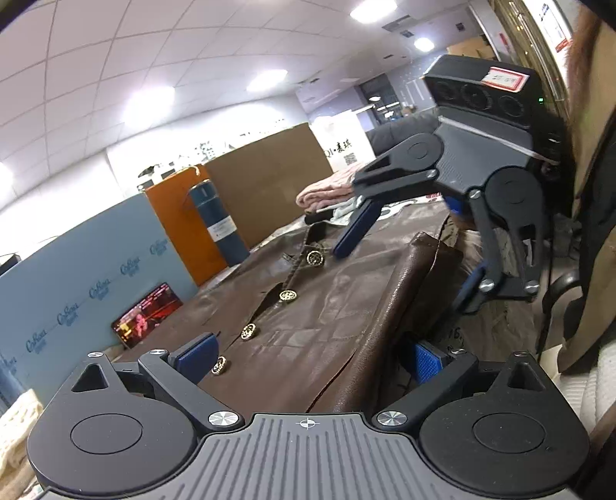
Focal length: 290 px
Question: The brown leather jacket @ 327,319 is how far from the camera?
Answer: 246mm

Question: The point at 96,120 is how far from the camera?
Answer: 2458mm

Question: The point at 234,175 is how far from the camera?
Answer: 744mm

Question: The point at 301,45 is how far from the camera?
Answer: 3114mm

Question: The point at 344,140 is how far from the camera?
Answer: 949mm

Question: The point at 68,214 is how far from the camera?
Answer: 2903mm

